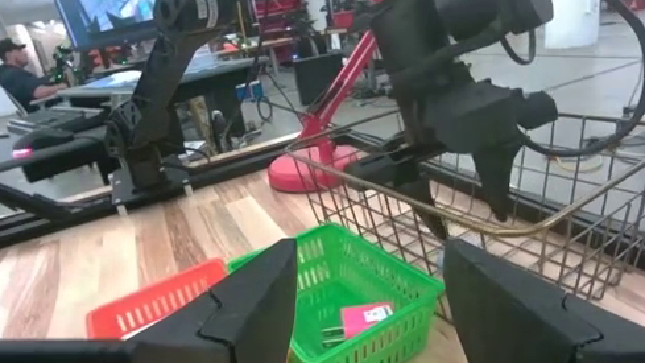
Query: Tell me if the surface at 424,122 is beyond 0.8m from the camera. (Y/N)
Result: N
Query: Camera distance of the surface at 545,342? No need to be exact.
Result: 0.06m
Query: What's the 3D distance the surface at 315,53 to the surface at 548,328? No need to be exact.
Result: 4.68m
